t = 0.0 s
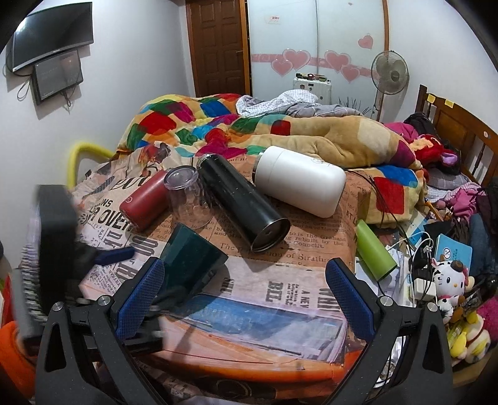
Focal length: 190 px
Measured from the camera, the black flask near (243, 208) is 247 millimetres away.
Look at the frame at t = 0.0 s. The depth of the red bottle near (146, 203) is 285 millimetres.
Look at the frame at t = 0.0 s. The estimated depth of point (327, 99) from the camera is 1438 millimetres.
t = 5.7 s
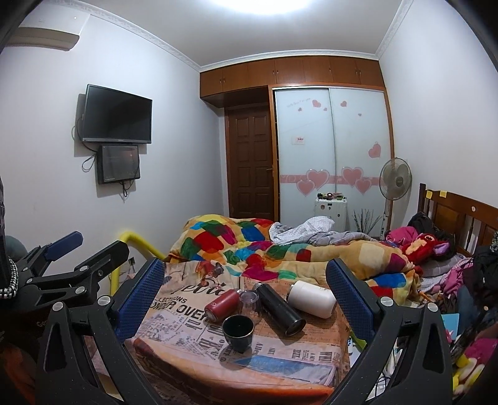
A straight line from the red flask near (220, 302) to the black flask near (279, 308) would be 165 millimetres long.
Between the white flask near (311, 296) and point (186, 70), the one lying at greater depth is point (186, 70).
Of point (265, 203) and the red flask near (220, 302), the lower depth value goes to the red flask near (220, 302).
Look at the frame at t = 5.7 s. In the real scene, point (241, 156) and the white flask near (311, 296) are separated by 2846 millimetres, point to point.
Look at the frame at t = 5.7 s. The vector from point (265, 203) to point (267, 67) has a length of 2080 millimetres.
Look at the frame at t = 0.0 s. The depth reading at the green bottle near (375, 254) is 363 millimetres.
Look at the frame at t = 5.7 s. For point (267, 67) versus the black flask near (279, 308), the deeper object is point (267, 67).
